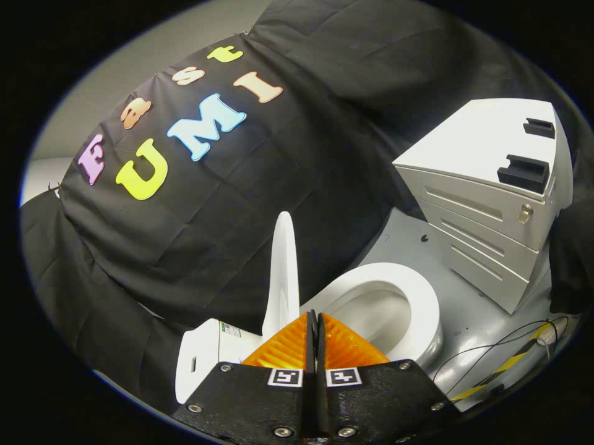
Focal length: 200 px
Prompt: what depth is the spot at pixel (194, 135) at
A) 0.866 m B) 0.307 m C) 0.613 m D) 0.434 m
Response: A)

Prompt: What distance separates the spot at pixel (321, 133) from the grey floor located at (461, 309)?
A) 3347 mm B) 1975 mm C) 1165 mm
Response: C)

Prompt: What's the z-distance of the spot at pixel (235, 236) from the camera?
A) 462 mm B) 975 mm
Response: B)

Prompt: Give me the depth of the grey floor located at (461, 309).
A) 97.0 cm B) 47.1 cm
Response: B)

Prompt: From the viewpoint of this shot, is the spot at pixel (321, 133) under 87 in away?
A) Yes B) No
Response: A)

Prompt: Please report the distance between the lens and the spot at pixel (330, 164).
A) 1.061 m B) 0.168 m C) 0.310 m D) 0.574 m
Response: A)

